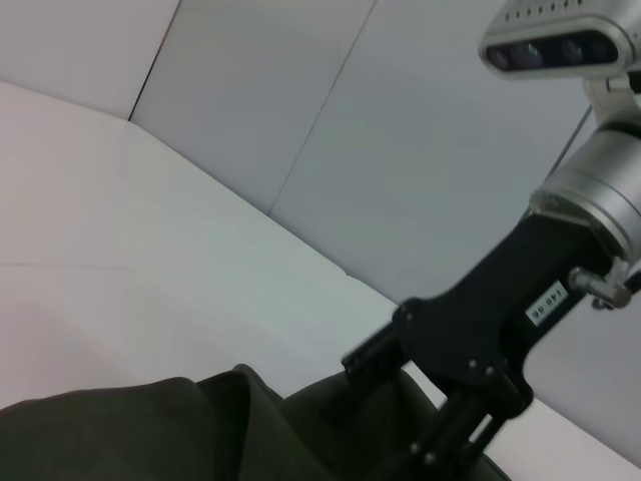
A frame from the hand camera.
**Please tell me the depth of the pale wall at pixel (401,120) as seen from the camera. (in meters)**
Approximately 0.947 m.

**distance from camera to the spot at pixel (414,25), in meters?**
Approximately 0.941 m.

